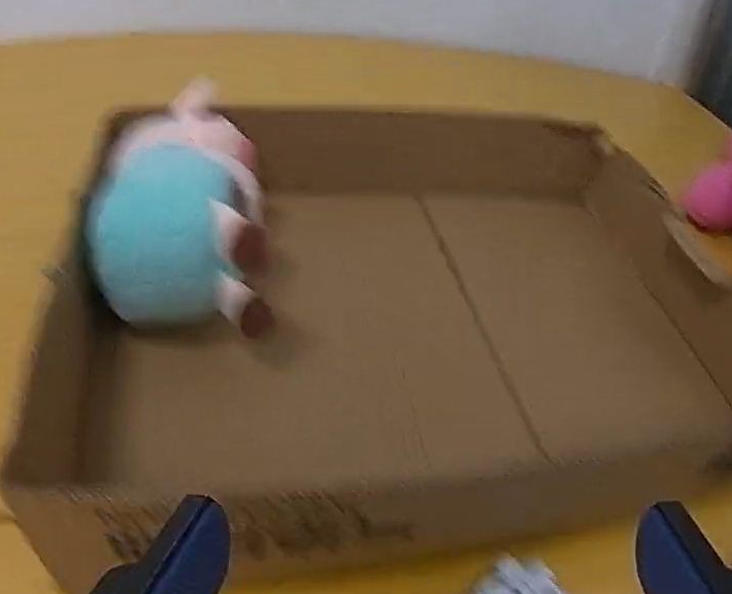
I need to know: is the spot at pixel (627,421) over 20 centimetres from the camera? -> yes
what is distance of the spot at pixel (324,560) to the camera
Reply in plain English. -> It's 26.6 centimetres away.
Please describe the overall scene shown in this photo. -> A shallow, open brown box rests on a yellowish surface, with a plush toy in pale pink and turquoise lying inside it at the left. A bright pink object is partly visible at the right edge, and a blurry whitish object appears at the bottom. Two dark blue gripper fingertips extend into the lower part of the view, and a pale wall is visible at the top.
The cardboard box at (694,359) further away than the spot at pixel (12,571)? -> yes
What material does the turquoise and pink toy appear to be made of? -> The toy appears to be made of soft plush fabric.
